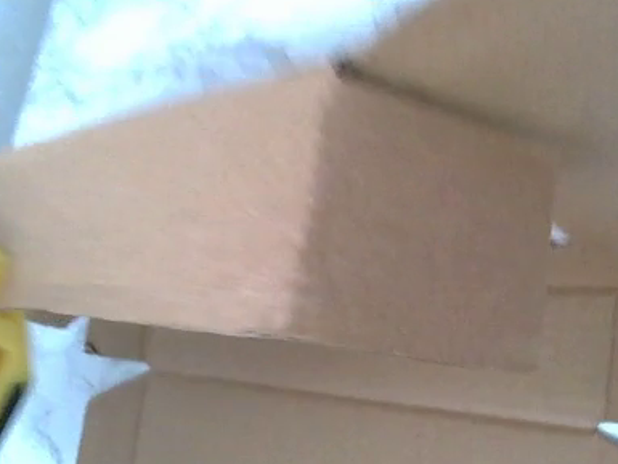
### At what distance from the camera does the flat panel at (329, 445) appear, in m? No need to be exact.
I'd say 0.28 m.

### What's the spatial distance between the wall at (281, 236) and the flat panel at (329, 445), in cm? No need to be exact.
My estimate is 20 cm.

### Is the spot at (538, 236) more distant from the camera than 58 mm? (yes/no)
yes

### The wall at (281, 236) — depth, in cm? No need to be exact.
Roughly 10 cm from the viewpoint.

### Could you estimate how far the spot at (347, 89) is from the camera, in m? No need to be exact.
0.11 m or so.

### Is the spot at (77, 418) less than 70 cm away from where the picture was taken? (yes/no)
yes

